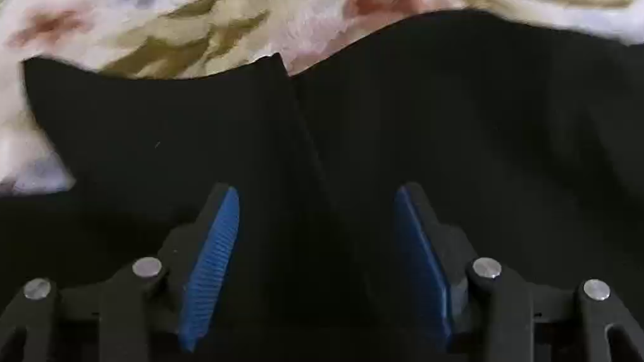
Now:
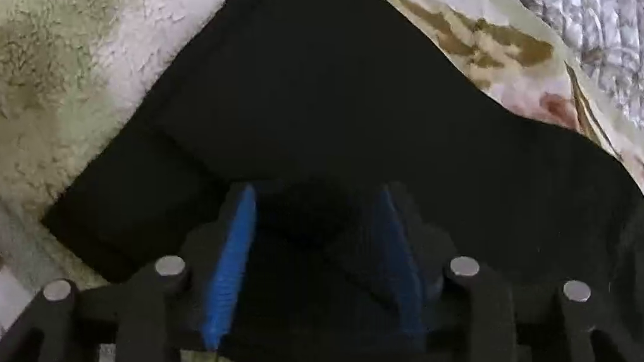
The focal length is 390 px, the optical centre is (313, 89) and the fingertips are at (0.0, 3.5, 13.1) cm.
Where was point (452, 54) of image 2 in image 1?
[182, 71]
